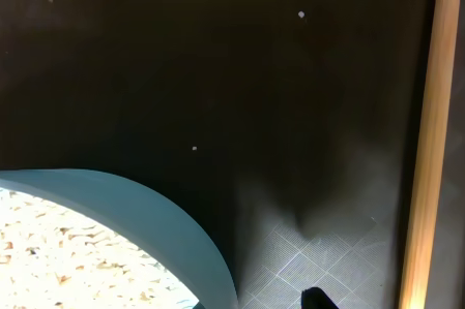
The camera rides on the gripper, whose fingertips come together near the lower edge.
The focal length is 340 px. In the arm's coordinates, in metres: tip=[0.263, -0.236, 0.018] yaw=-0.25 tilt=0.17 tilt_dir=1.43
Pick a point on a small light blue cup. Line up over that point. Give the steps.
Small light blue cup: at (169, 222)
Going straight down, the gripper lands at: (263, 260)
Offset right in the image ≈ -0.026 m
Offset up in the image ≈ 0.022 m
Image right, in the arm's axes = (cos(yaw), sin(yaw)) = (cos(-0.25), sin(-0.25)) = (0.969, -0.247)
Image up, in the arm's axes = (-sin(yaw), cos(yaw)) = (0.247, 0.969)
Move = offset right × image right + offset up × image up = -0.026 × (0.969, -0.247) + 0.022 × (0.247, 0.969) = (-0.020, 0.028) m
Target = tip + move = (0.263, -0.236) + (-0.020, 0.028) = (0.243, -0.208) m
Length of the move = √((-0.020)² + 0.028²) = 0.034 m
Lined up before the move (within 0.02 m)? 0.034 ≥ 0.02, so no
